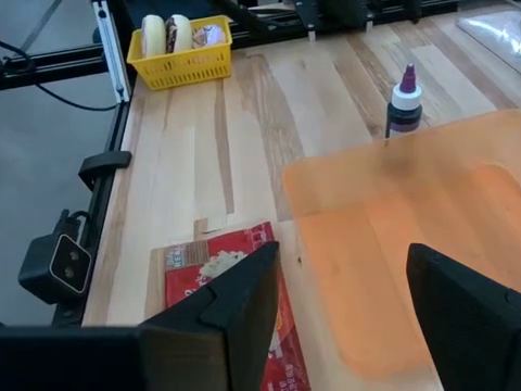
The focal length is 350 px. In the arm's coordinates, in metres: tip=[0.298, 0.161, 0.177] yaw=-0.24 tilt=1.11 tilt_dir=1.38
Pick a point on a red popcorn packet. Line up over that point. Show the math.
Red popcorn packet: pixel (230, 246)
Where the gripper would land: below the picture
Offset right in the picture ≈ -0.104 m
Offset up in the picture ≈ 0.132 m
Picture right, in the arm's axes = (cos(yaw), sin(yaw)) = (cos(-0.24), sin(-0.24)) = (0.971, -0.238)
Picture up, in the arm's axes = (-sin(yaw), cos(yaw)) = (0.238, 0.971)
Move = offset right * picture right + offset up * picture up = -0.104 * (0.971, -0.238) + 0.132 * (0.238, 0.971) = (-0.070, 0.153) m
New position = tip + move = (0.298, 0.161) + (-0.070, 0.153) = (0.228, 0.314) m
Distance to move = sqrt((-0.070)^2 + 0.153^2) = 0.168 m
Lined up before the move (within 0.02 m)? 0.168 >= 0.02, so no
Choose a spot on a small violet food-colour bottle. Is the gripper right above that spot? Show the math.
Small violet food-colour bottle: pixel (404, 114)
Where the gripper would land: below the picture
Offset right in the picture ≈ 0.070 m
Offset up in the picture ≈ 0.234 m
Picture right, in the arm's axes = (cos(yaw), sin(yaw)) = (cos(-0.24), sin(-0.24)) = (0.971, -0.238)
Picture up, in the arm's axes = (-sin(yaw), cos(yaw)) = (0.238, 0.971)
Move = offset right * picture right + offset up * picture up = 0.070 * (0.971, -0.238) + 0.234 * (0.238, 0.971) = (0.124, 0.211) m
New position = tip + move = (0.298, 0.161) + (0.124, 0.211) = (0.422, 0.372) m
Distance to move = sqrt(0.124^2 + 0.211^2) = 0.245 m
Lined up (within 0.02 m)? 0.245 >= 0.02, so no
